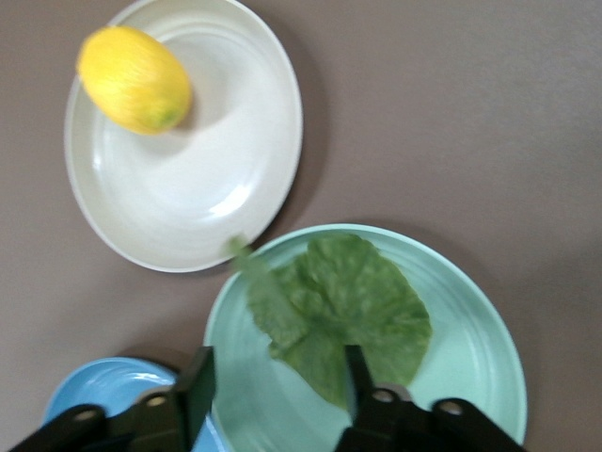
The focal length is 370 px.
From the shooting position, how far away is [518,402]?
198 millimetres

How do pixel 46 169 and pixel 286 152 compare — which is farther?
pixel 46 169

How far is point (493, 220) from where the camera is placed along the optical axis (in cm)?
22.2

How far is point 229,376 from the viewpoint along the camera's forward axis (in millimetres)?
253

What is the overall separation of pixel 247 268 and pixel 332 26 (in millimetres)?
174

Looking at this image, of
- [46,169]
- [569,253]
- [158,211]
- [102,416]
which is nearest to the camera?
[102,416]

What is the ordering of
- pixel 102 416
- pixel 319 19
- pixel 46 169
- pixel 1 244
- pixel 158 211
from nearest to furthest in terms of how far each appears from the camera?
pixel 102 416
pixel 319 19
pixel 158 211
pixel 46 169
pixel 1 244

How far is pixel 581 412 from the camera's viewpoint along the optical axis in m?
0.212

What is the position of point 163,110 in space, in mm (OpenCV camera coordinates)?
(-91, -76, 237)

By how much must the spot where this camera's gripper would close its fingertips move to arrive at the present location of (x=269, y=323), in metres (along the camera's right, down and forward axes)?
(-0.010, 0.001, 0.067)

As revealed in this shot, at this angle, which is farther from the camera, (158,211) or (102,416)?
(158,211)

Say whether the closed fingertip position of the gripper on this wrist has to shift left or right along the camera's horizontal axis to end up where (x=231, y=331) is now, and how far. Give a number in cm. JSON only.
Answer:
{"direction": "left", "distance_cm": 3.8}

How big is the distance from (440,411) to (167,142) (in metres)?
0.260

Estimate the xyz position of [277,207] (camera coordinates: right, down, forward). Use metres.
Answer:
(-0.018, -0.013, 0.247)

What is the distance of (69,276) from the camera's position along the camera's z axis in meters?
0.335

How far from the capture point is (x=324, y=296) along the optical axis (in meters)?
0.231

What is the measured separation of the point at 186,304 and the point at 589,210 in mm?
281

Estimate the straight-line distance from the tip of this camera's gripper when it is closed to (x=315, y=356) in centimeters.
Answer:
7.4

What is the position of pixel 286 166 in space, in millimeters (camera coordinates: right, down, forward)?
(-11, -42, 248)

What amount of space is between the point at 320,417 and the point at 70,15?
1.296ft

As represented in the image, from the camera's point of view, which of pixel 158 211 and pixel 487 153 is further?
pixel 158 211

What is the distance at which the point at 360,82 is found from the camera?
0.799 feet

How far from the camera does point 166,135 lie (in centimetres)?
28.3

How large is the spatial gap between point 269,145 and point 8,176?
0.282 metres

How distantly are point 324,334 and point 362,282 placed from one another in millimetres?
42

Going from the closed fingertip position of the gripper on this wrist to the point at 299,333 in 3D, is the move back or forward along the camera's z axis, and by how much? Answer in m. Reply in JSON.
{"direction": "forward", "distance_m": 0.064}

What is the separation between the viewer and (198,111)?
0.901 feet
